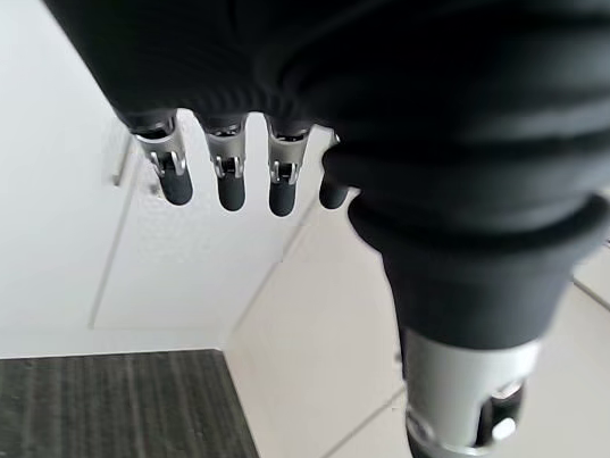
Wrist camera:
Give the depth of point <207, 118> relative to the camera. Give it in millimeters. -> 120 millimeters.
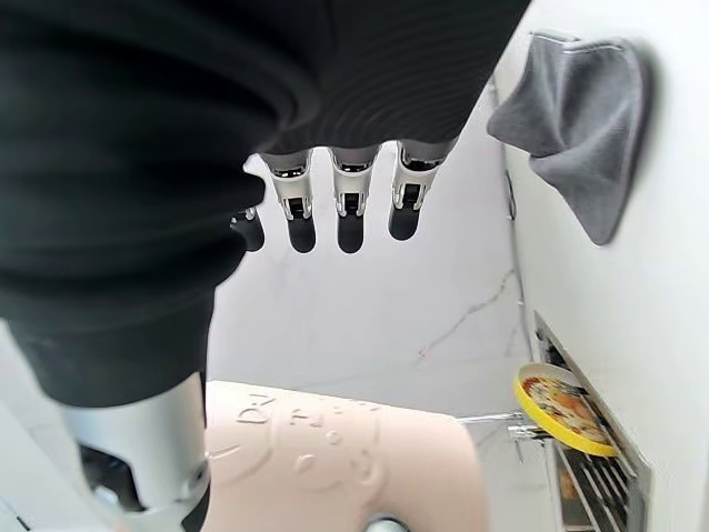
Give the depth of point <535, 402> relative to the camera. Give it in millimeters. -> 435 millimeters.
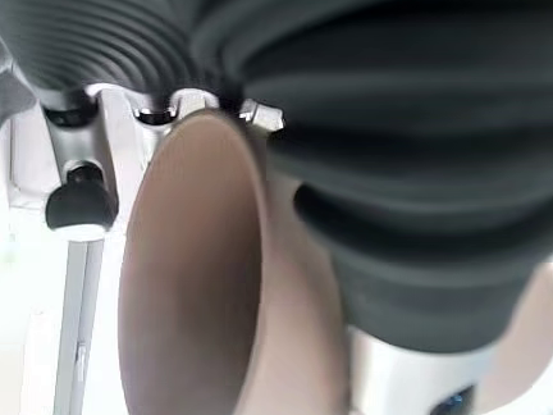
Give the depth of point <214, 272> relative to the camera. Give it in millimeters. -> 162 millimeters.
